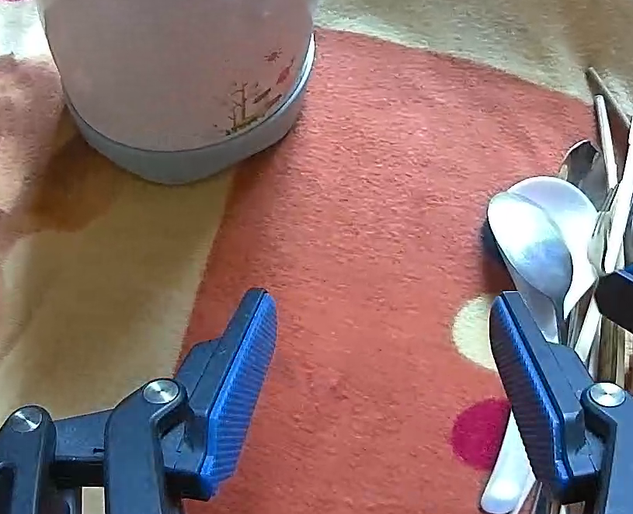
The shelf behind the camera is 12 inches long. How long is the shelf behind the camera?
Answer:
The shelf is 12 inches long.
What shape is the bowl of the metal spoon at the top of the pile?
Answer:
It is oval.
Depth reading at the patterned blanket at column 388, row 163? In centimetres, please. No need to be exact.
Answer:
Somewhere near 20 centimetres.
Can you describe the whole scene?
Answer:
A soft fabric in reddish-orange and cream, with a few coloured dots, covers the surface. A pale rounded container with a grey base and a small plant-like design stands at the top left, while spoons and other utensils are bunched together along the right side. Two dark gripper fingers with ridged blue pads reach in from the bottom.
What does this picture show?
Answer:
A robot gripper with blue-padded fingers is held over a colourful blanket, with a pale container at the top left and a pile of spoons and other utensils on the right.
